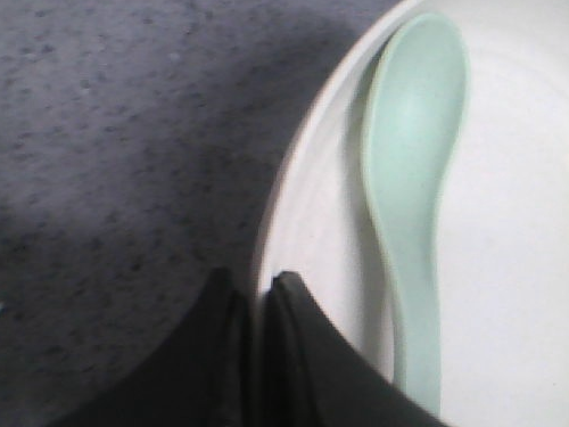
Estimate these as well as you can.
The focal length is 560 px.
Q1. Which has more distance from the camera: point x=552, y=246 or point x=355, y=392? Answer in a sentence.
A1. Point x=552, y=246 sits farther back.

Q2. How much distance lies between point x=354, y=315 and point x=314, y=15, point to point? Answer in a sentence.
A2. I get 15.4cm.

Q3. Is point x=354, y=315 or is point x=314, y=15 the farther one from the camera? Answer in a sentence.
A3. Point x=314, y=15 is further.

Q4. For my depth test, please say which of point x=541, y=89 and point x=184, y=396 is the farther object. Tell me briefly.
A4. Point x=541, y=89.

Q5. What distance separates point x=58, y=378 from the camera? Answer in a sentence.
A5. I'd estimate 16.3cm.

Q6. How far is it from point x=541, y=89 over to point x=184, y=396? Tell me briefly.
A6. Straight line: 18.9cm.

